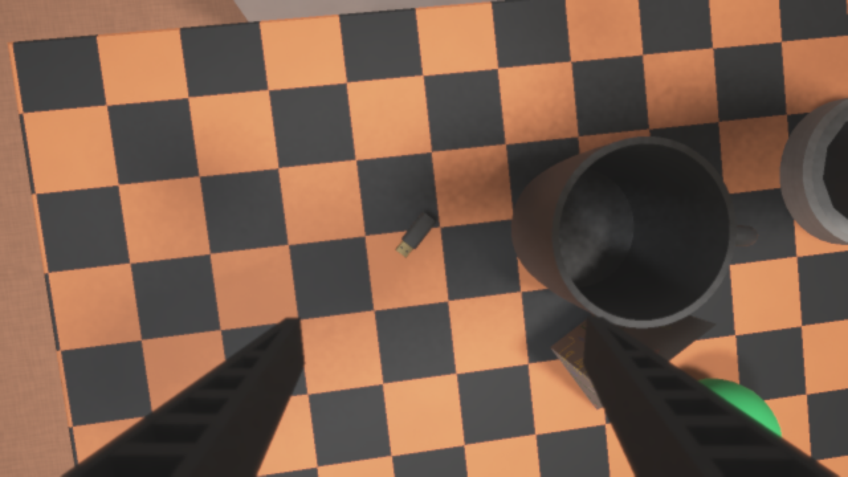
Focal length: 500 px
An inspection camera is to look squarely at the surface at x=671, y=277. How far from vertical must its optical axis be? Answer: 89 degrees
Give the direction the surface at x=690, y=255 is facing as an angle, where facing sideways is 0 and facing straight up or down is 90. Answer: 1 degree
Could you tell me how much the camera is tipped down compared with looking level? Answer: 85 degrees
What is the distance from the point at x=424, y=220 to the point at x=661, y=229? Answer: 13 centimetres
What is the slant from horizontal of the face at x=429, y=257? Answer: 0 degrees
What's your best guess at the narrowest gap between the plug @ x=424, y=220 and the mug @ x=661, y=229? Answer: 4 centimetres
